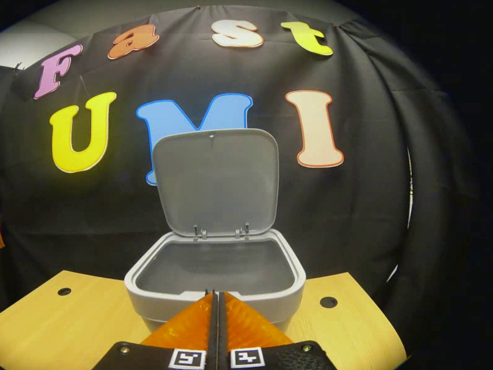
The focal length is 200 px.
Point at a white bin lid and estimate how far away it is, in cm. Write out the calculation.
Pixel: (215, 165)
Opposite edges: (157, 187), (277, 179)
Size in the image = sqrt((277 - 157)**2 + (187 - 179)**2) = 120 px
Physical size ~ 19.4 cm
Distance from the camera = focal length * physical size / size in the image = 200 * 19.4 / 120 = 32.3 cm
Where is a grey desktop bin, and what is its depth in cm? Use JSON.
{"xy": [224, 252], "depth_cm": 35.0}
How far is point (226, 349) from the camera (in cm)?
7.4
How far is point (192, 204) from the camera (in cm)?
32.1
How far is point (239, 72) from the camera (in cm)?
46.7
